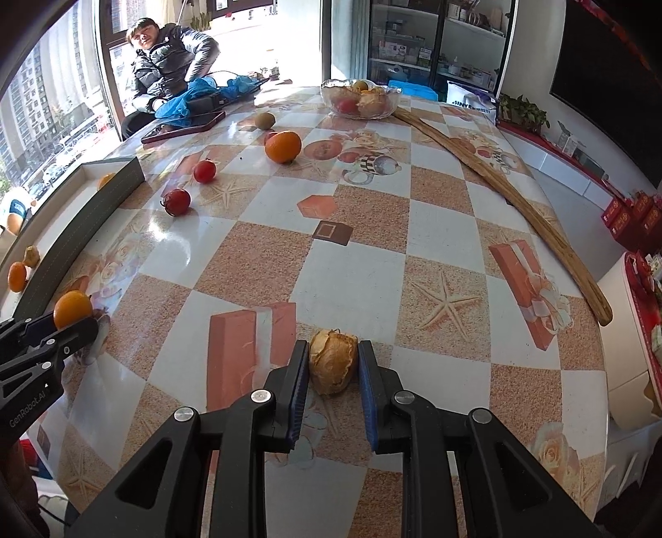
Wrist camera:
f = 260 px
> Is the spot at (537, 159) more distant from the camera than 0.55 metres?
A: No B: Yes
B: Yes
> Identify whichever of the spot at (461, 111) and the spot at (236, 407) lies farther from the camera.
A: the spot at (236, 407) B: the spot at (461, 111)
B: the spot at (461, 111)
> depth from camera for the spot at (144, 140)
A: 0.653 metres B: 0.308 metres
B: 0.308 metres
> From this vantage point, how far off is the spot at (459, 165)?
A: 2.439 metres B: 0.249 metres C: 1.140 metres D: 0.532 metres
B: 0.249 metres
